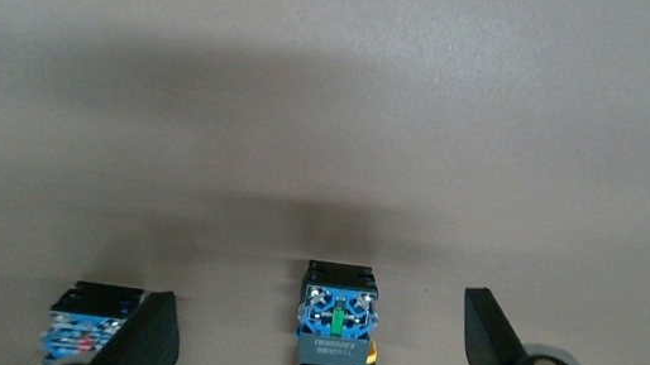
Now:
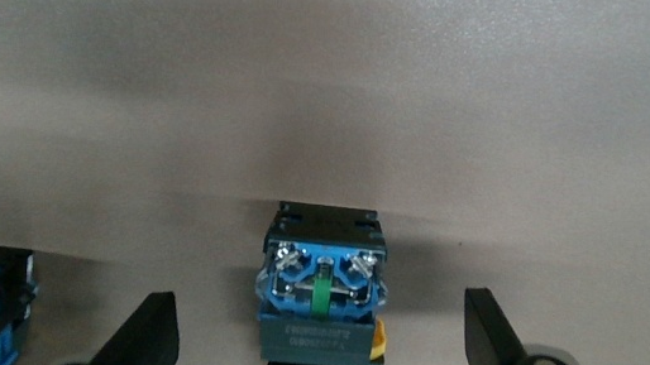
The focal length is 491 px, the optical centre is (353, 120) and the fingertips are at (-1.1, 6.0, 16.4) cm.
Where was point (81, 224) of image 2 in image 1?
[178, 273]
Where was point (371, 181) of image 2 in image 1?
[368, 247]
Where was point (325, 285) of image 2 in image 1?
[340, 314]
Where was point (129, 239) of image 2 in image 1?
[214, 282]
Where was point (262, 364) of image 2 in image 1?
out of view
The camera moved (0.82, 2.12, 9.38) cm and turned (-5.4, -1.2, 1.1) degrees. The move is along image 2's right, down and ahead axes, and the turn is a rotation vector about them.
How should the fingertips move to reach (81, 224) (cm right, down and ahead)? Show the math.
Same point in image 1: (178, 273)
Lens distortion: small
With the camera's turn undone = (178, 273) rotated by (5.4, 1.2, -1.1) degrees = (196, 226)
Shift in x = 196 - 81 = 115 px
Pixels from centre = 196 - 353 = -157 px
Depth = (focal length * move right - pixels from centre * move ahead) / shift = (491 * 0.82 - (-157) * 9.38) / 115 = (402.62 - (-1472.66)) / 115 = 1875.28 / 115 = 16.3 cm
Right of the camera = (x - centre x) * depth / focal length = (81 - 353) * 16.3 / 491 = -9.0 cm
Down from the camera = (y - centre y) * depth / focal length = (224 - 120) * 16.3 / 491 = 3.5 cm
From the fingertips = (right, down, depth) - fingertips = (-9.0, 3.5, 16.3) - (-1.1, 6.0, 16.4) = (-7.9, -2.5, -0.1) cm
Is that point where the fingertips would close? no
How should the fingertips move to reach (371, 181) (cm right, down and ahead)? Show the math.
Same point in image 1: (368, 247)
Lens distortion: small, but the point shifts too little to triangulate reliably
Depth ≈ 15.9 cm
Right of the camera = (x - centre x) * depth / focal length = (371 - 353) * 15.9 / 491 = 0.6 cm
Down from the camera = (y - centre y) * depth / focal length = (181 - 120) * 15.9 / 491 = 2.0 cm
From the fingertips = (right, down, depth) - fingertips = (0.6, 2.0, 15.9) - (-1.1, 6.0, 16.4) = (1.7, -4.0, -0.5) cm
Is that point where the fingertips would close? no
